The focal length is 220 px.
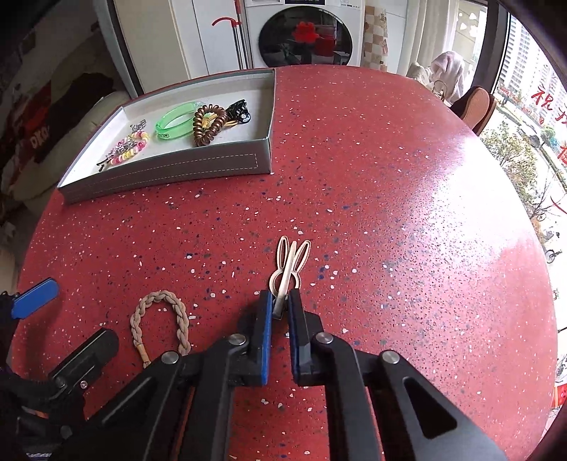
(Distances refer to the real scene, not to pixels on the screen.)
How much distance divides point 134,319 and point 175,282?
0.041 meters

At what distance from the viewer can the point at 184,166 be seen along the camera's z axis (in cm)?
16.7

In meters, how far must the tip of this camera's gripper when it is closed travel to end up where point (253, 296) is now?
0.016

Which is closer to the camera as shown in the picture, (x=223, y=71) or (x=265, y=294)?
(x=265, y=294)

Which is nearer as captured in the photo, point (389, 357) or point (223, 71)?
point (389, 357)

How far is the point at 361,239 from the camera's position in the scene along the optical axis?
0.144 meters

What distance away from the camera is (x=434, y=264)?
13.0 cm

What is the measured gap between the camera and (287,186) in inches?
6.74

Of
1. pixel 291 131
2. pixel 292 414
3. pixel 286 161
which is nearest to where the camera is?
pixel 292 414

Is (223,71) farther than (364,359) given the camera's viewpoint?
Yes

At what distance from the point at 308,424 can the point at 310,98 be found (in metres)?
0.343

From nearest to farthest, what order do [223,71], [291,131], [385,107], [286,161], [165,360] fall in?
[165,360] < [286,161] < [291,131] < [385,107] < [223,71]

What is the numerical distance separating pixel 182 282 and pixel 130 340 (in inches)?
2.43

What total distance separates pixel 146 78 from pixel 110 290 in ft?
3.523

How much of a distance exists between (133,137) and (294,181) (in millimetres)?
247

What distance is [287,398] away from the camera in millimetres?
100

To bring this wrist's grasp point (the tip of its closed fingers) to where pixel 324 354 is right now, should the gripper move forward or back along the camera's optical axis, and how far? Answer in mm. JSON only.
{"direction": "back", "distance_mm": 57}

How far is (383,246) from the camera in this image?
14.0cm

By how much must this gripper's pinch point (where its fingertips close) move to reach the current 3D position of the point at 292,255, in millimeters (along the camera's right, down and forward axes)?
(9, -27, 12)

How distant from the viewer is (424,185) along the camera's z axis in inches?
6.54

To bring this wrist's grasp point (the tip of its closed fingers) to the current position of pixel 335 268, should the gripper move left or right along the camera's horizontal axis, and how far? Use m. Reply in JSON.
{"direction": "right", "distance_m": 0.036}

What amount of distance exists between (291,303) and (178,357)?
0.061 metres

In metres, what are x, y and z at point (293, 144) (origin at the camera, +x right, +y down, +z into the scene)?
(0.016, -0.096, 0.199)

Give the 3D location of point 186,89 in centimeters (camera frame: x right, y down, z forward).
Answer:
(-14.6, -24.6, 26.5)

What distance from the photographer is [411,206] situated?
0.509 ft

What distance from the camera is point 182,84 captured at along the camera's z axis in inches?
10.18

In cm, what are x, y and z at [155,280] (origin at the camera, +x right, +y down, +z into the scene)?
(-8.9, 2.8, 13.9)
